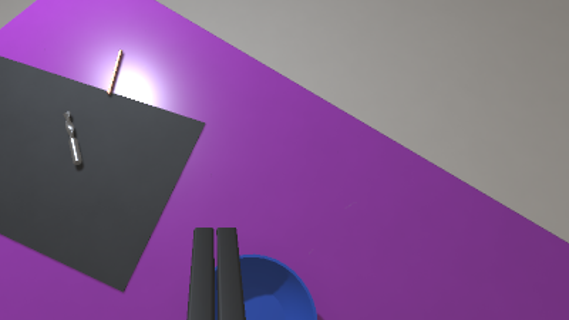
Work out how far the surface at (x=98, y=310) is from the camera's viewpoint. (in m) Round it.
It's 0.44 m away.
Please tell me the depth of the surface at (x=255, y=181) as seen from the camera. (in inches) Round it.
I'd say 20 in.
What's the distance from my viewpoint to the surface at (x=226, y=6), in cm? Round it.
146 cm.
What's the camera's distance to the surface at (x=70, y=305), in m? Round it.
Depth: 0.44 m.
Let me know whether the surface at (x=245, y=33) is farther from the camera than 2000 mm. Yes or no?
No.
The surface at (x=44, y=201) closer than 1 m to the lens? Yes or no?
Yes.
